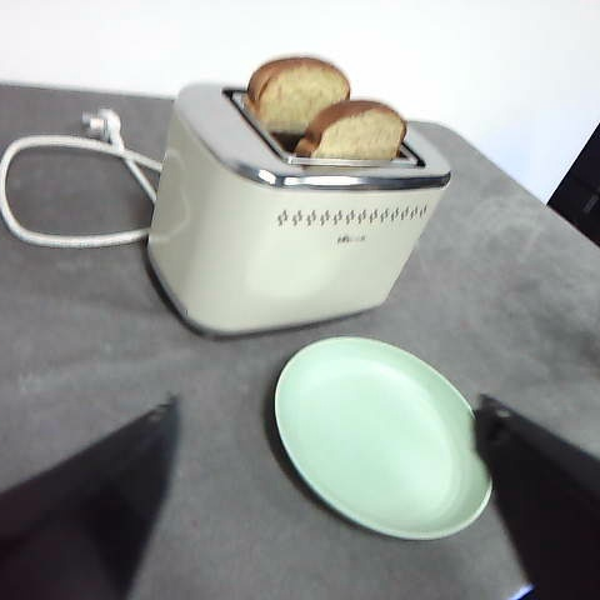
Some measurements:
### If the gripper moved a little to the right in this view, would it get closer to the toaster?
No.

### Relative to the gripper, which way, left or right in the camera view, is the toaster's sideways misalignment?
Left.

